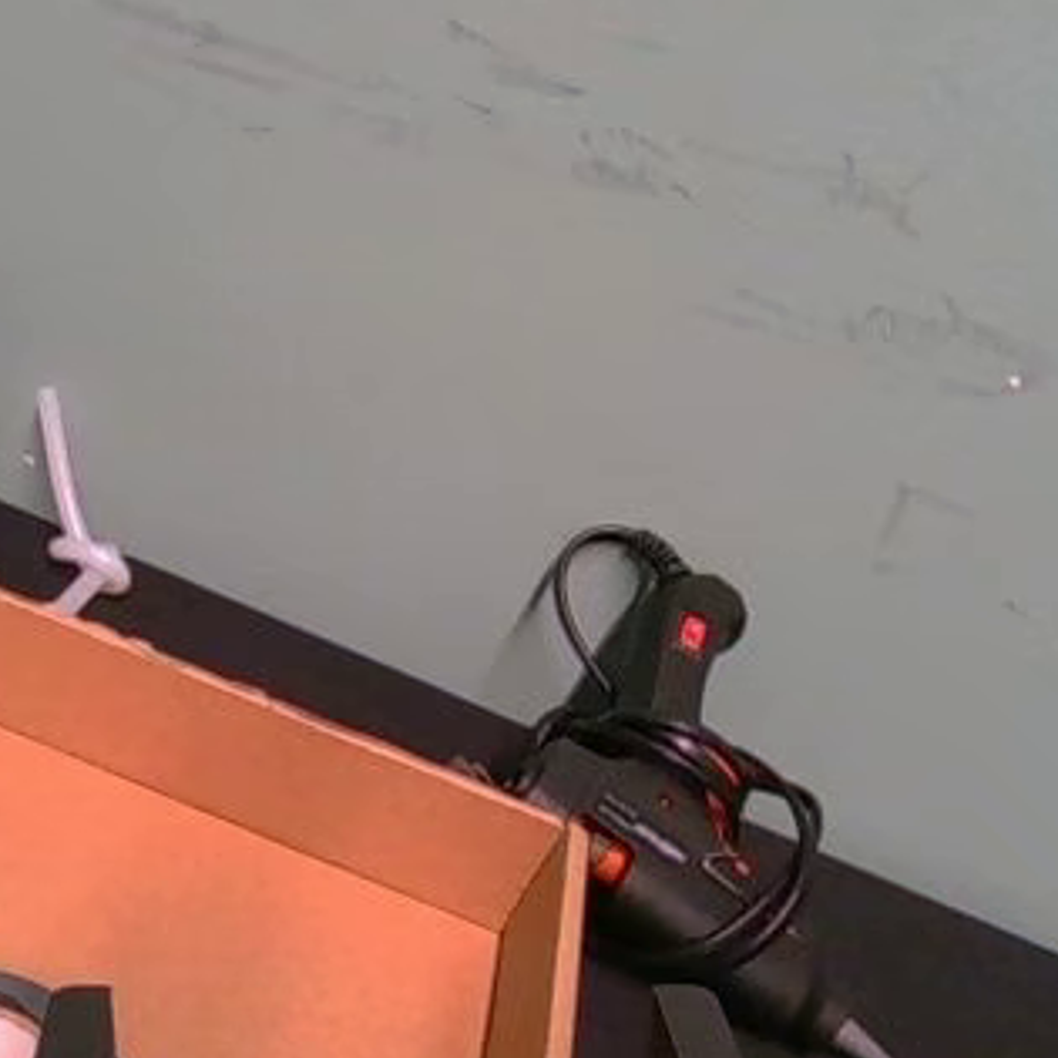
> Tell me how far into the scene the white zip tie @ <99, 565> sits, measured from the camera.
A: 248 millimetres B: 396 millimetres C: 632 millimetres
B
